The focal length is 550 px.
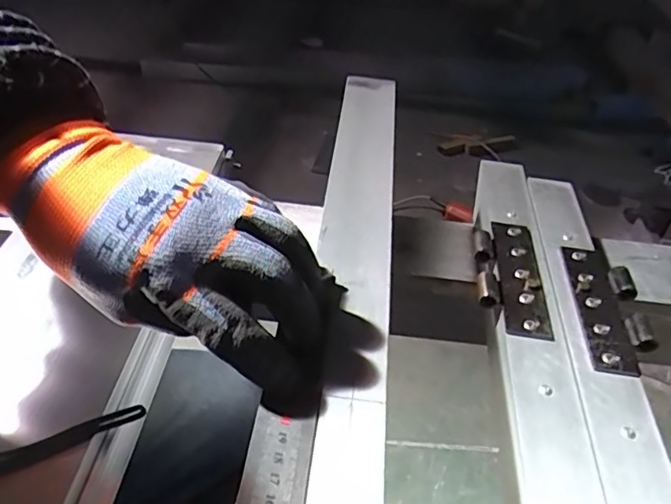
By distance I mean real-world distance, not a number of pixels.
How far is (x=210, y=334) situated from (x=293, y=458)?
0.224 ft

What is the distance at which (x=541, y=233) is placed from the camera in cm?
55.0

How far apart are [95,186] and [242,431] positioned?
0.30 meters

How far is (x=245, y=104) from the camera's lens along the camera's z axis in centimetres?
168.7

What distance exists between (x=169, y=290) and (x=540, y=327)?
1.079ft

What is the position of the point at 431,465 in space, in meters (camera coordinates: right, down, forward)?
(0.172, 0.384, 0.990)

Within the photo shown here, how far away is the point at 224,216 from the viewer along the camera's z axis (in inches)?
10.31

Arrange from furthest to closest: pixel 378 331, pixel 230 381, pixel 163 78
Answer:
pixel 163 78
pixel 230 381
pixel 378 331

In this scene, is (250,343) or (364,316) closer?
(250,343)

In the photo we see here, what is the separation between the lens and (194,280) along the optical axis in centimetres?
24.7

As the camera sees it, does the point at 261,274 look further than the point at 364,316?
No

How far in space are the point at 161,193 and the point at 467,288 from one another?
39.6cm

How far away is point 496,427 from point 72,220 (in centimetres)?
97.2

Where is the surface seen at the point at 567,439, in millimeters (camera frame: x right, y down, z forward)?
(164, 132, 389)

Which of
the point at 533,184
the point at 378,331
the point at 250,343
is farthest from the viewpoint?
the point at 533,184

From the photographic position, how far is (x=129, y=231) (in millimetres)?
243

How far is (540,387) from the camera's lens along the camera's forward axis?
41.8cm

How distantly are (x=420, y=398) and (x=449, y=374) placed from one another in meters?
0.09

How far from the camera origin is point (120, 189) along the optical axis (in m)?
0.25

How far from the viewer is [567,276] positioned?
0.52 metres

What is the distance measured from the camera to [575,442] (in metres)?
0.39

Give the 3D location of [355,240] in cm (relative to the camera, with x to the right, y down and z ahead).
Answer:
(1.4, -0.8, 37.7)

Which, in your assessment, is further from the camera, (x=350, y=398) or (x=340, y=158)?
(x=340, y=158)
